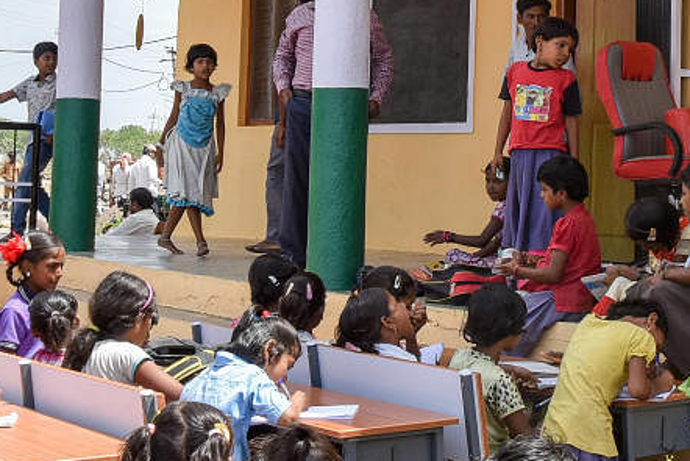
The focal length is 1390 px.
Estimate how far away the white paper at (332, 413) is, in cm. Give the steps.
Edge pixels: (300, 413), (357, 413)
Physical span ≈ 18.8 cm
Span in pixels = 357 - 300 = 57 px
Distance from the camera = focal length * physical span / span in pixels = 1390 * 18.8 / 57 = 458.5 cm
